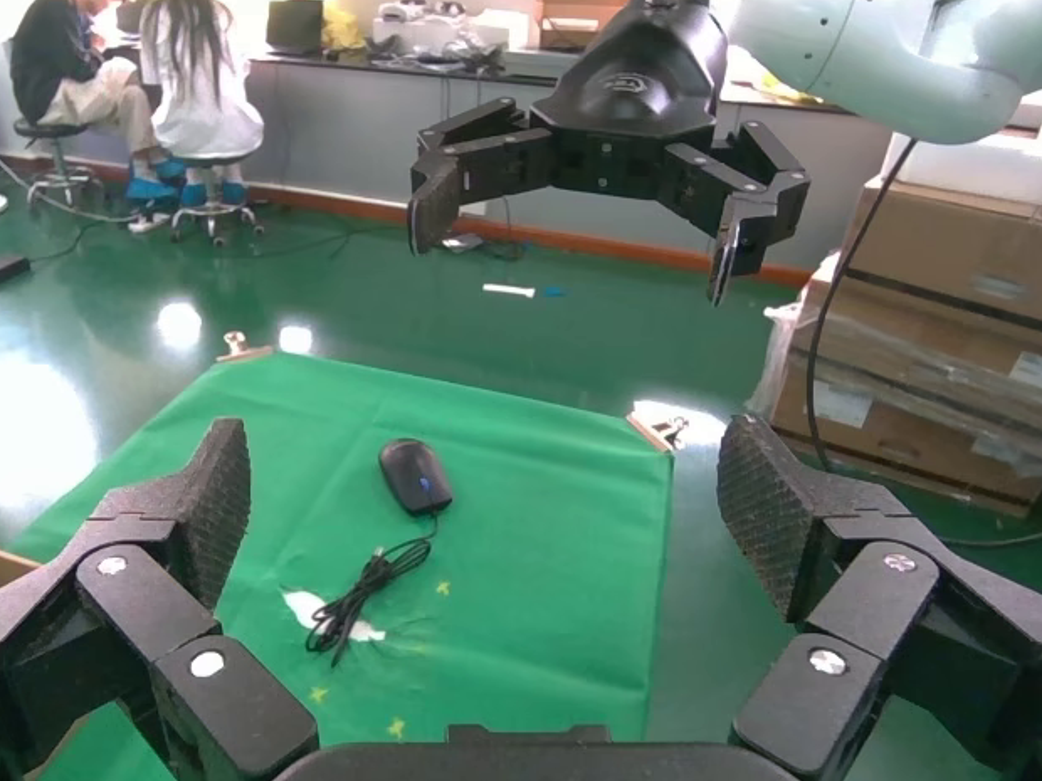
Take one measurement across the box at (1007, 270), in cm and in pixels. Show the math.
True span ≈ 28.6 cm
Edge pixels: (996, 332), (1021, 203)
Span in pixels = sqrt((1021 - 996)^2 + (332 - 203)^2) = 131 px
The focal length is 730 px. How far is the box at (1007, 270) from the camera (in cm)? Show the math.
Distance = focal length * true span / span in pixels = 730 * 28.6 / 131 = 159.4 cm
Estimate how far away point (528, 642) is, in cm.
61.4
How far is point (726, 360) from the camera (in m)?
2.624
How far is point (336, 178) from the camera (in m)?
3.641
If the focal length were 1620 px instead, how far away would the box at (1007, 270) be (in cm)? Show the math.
Distance = focal length * true span / span in pixels = 1620 * 28.6 / 131 = 353.7 cm
